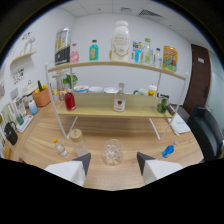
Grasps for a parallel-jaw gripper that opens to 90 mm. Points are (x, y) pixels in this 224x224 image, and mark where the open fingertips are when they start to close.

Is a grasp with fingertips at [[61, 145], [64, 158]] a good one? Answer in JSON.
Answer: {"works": false, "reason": "finger_hits_object"}

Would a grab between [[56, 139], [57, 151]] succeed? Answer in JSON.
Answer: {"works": true}

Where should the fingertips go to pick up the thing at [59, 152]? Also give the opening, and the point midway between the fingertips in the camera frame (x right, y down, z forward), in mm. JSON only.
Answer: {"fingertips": [[54, 147], [62, 142]], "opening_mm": 41, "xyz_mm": [-209, 125, 275]}

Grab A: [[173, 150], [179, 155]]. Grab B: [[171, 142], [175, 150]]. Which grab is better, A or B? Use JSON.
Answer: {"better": "B", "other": "finger_hits_object"}

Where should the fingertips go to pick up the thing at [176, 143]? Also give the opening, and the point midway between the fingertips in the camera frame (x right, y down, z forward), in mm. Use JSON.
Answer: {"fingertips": [[169, 143], [175, 149]], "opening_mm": 42, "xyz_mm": [257, 143, 281]}

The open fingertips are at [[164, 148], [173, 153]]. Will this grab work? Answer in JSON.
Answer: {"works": true}

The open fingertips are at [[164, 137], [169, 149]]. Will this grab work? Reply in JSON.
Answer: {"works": false, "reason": "finger_hits_object"}

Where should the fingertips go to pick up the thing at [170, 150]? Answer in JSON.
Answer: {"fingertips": [[165, 146], [171, 155]]}

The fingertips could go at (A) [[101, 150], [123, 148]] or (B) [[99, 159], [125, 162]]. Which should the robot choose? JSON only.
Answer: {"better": "A", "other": "slips"}

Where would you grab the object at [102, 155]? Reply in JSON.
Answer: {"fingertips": [[101, 151], [125, 153]]}

